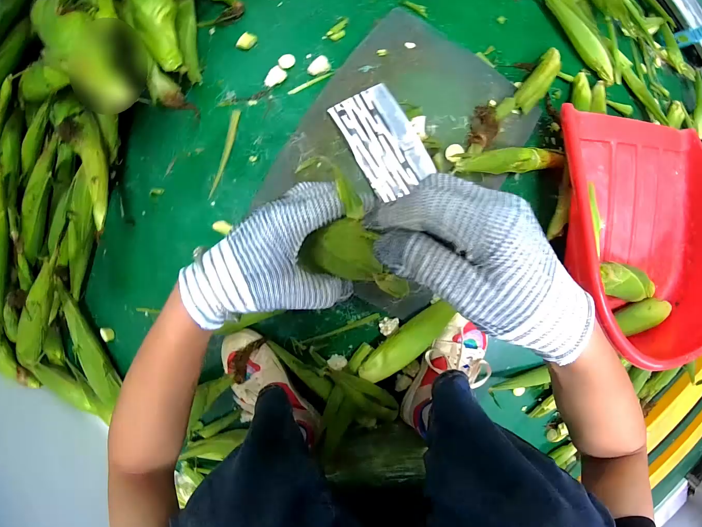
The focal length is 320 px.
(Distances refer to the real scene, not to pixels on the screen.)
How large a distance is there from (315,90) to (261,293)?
35.0cm

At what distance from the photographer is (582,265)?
0.351 metres

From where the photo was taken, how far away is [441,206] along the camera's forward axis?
142 mm

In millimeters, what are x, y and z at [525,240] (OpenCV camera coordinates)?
(79, -11, 130)

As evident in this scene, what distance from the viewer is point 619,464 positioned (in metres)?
0.167

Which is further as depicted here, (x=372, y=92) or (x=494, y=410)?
(x=494, y=410)

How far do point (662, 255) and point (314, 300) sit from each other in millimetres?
767

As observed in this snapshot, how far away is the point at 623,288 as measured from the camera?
39.6 cm

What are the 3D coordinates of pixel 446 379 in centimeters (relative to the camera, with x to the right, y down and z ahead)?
(11.0, 13.9, 35.1)

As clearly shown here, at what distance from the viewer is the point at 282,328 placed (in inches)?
19.33

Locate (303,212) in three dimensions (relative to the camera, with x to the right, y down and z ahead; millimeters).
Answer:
(-32, -33, 209)

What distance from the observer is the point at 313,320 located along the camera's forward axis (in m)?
0.506

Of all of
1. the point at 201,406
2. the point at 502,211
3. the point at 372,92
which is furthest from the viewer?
the point at 201,406

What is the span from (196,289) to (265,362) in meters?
0.299

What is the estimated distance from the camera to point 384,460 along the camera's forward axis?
16.88 inches

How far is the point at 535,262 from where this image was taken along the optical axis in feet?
0.430

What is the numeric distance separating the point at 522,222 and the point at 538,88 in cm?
44.0

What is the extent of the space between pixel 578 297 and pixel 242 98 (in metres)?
0.492

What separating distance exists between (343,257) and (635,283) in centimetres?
54.1

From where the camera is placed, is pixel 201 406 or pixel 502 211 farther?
pixel 201 406

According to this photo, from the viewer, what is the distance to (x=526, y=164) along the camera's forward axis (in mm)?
426

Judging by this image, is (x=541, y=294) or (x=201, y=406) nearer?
(x=541, y=294)

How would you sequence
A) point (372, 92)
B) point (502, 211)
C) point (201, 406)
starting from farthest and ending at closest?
point (201, 406)
point (372, 92)
point (502, 211)
